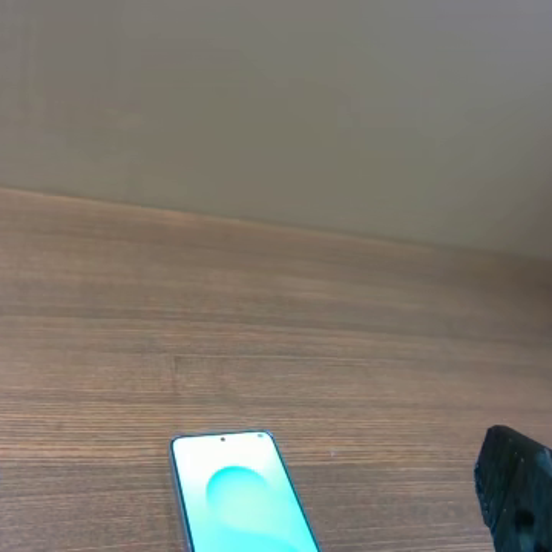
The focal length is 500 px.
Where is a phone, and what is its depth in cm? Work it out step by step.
Position in the image: (244, 515)
Endpoints: (178, 498), (294, 490)
Apparent span = √((294 − 178)² + (498 − 490)²) = 116 px
Real span ≈ 6.9 cm
Distance = focal length × real span / apparent span = 500 × 6.9 / 116 = 29.7 cm
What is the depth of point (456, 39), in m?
0.582
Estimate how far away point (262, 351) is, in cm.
41.7
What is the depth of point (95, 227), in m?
0.535
